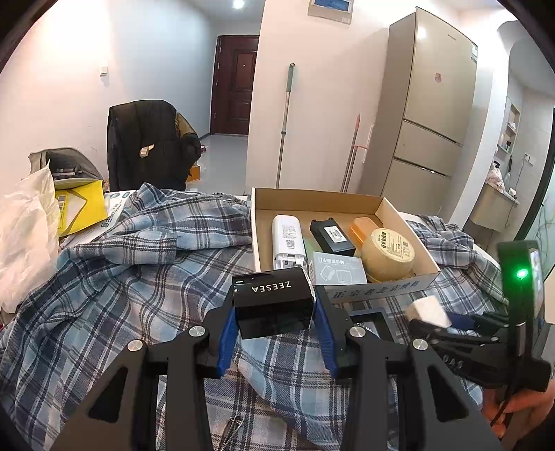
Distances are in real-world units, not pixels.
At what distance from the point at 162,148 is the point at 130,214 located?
3.481ft

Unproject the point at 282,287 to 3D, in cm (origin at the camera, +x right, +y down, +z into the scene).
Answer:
(0.3, 3.1, 10.6)

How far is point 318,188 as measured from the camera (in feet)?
5.71

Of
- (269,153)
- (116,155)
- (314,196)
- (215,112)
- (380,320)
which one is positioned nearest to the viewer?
(380,320)

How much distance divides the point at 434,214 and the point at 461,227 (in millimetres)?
486

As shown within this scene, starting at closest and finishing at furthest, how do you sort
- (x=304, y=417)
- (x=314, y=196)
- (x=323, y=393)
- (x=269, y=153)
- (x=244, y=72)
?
(x=304, y=417) < (x=323, y=393) < (x=314, y=196) < (x=269, y=153) < (x=244, y=72)

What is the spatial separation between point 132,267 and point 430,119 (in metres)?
1.45

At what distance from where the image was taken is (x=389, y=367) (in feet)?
0.20

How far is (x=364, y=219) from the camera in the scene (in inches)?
12.89

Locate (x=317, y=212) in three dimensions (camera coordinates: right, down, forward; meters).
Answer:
(0.068, -0.022, 0.357)

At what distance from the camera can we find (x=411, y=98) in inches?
34.52

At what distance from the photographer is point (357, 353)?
0.06 m

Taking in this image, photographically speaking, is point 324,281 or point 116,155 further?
point 116,155

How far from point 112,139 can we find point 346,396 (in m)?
1.52

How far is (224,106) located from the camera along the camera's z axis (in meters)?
3.65

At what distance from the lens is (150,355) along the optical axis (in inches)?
2.39

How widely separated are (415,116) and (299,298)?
1.32 metres

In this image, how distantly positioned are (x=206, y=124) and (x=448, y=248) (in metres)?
4.30

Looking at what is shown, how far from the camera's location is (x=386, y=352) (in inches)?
2.51

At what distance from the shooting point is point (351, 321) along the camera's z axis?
0.08m

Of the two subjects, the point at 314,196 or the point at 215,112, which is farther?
the point at 215,112

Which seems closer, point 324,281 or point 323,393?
point 323,393

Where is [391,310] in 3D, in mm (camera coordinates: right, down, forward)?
(136, 100, 215)
